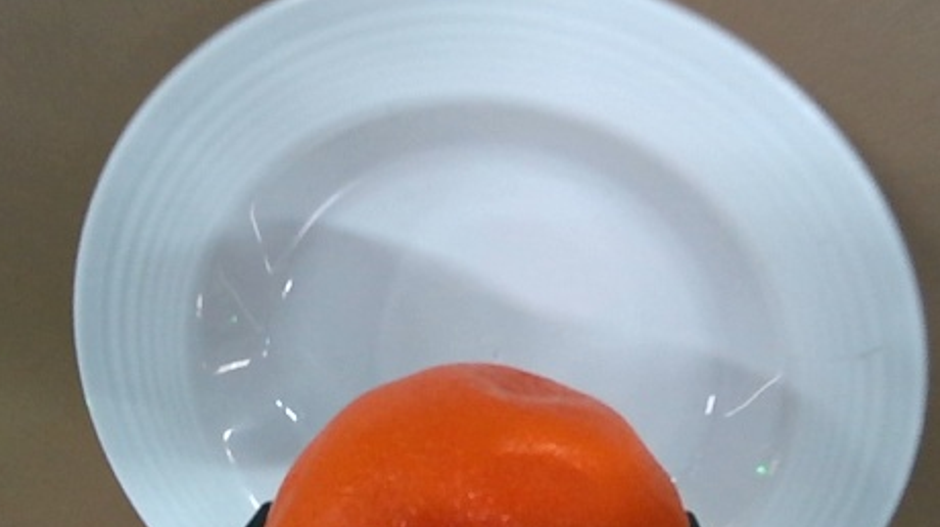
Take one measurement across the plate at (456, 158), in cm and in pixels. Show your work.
True size ≈ 20.3 cm
Edge pixels: (78, 255), (917, 297)
Apparent size = √((917 - 78)² + (297 - 255)²) = 840 px
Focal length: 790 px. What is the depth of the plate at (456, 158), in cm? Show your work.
Depth = focal length · true size / apparent size = 790 · 20.3 / 840 = 19.1 cm
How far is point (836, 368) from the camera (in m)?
0.19
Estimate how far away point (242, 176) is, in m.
0.20
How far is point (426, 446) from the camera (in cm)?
11.5
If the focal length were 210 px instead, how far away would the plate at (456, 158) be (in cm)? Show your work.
Depth = focal length · true size / apparent size = 210 · 20.3 / 840 = 5.1 cm
